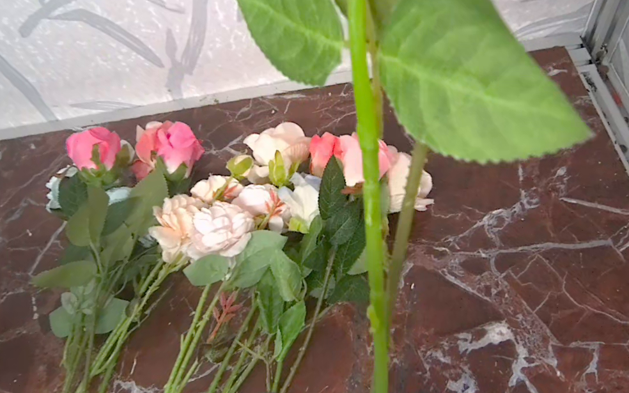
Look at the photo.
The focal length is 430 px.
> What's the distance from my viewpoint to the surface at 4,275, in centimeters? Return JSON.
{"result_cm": 54.9}
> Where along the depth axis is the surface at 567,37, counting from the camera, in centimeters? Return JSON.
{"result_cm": 55.7}
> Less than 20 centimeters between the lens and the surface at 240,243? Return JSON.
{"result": false}
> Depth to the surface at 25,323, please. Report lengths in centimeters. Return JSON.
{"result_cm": 51.2}
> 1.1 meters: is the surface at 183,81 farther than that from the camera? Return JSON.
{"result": false}
